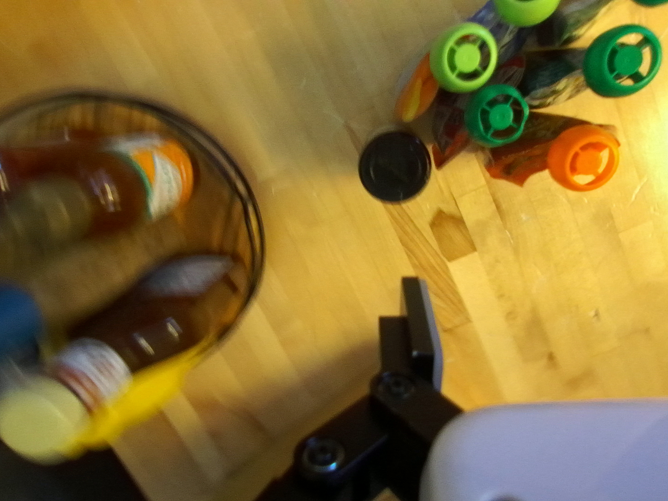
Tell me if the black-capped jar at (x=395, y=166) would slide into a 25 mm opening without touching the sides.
No
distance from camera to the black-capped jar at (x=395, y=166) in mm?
About 293 mm from the camera.
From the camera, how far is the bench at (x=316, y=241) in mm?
Looks like 424 mm.
